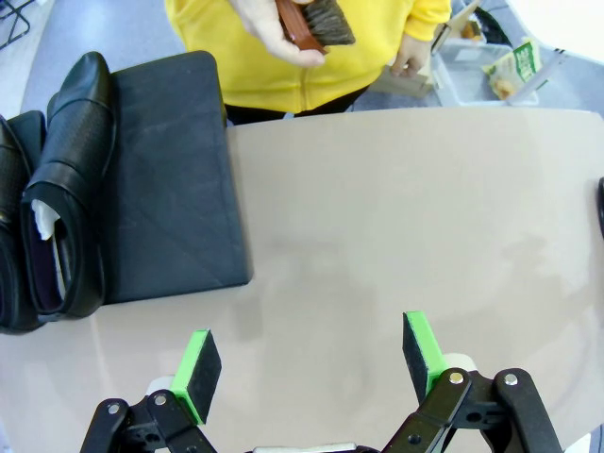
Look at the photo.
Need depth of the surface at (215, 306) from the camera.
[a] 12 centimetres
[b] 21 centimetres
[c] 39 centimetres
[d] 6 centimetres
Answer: c
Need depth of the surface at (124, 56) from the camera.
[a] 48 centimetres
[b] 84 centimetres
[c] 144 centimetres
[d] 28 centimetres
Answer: c
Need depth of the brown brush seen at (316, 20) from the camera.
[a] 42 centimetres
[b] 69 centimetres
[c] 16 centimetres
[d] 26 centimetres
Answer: d
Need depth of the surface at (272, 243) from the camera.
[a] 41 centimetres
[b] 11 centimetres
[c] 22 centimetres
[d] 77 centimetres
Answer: a
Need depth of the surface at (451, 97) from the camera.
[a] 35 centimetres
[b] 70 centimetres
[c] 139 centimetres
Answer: c
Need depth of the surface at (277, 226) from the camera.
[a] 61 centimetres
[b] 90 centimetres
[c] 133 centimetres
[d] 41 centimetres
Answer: d
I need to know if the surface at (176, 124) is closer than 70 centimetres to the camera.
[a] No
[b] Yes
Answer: b
